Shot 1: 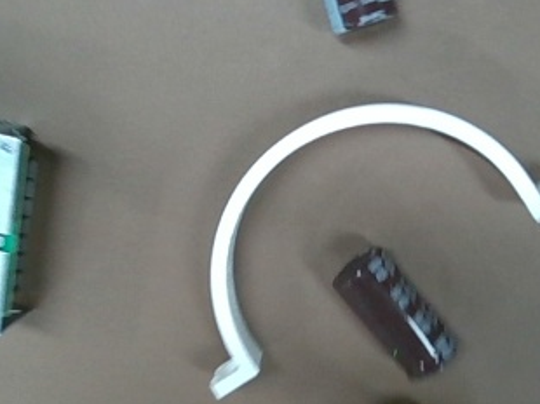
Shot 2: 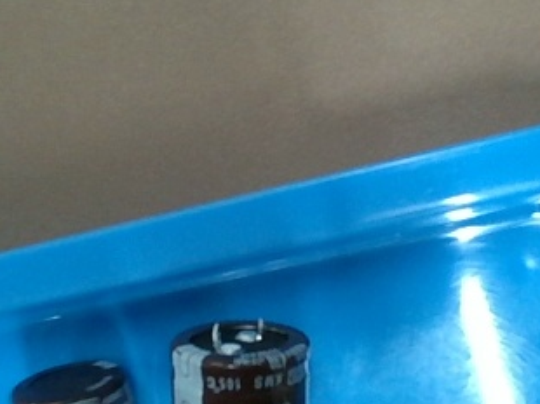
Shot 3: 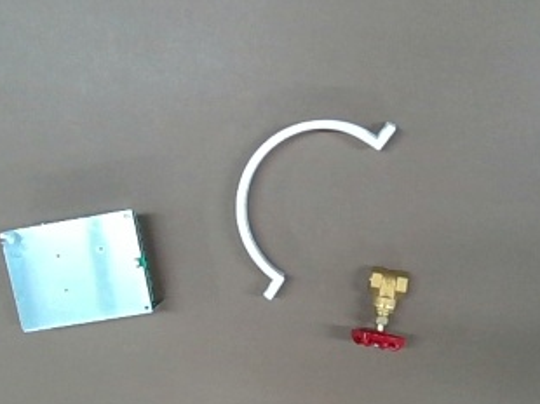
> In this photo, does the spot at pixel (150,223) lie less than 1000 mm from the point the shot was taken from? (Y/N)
Y
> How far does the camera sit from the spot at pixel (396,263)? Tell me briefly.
642 mm, roughly.
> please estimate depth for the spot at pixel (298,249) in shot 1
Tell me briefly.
Roughly 334 mm.
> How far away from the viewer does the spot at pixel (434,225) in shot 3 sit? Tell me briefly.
Its depth is about 635 mm.
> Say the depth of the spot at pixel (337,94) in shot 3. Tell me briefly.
631 mm from the camera.
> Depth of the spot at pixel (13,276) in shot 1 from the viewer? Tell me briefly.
The spot at pixel (13,276) in shot 1 sits about 327 mm away.
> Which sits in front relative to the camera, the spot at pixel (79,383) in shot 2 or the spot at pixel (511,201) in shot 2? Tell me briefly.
Should be the spot at pixel (511,201) in shot 2.
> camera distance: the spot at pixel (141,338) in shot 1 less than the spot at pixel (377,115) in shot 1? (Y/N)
N
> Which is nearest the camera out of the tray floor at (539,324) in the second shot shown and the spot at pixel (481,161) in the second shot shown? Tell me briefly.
The nearer one is the spot at pixel (481,161) in the second shot shown.
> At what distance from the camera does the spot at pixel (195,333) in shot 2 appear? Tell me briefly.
It's 147 mm away.
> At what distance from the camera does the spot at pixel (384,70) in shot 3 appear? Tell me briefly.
Around 625 mm.
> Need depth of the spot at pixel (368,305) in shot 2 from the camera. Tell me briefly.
Looks like 176 mm.
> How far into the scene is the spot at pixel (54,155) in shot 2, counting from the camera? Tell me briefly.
About 184 mm.
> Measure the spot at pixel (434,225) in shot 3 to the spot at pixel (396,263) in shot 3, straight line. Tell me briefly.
roughly 51 mm
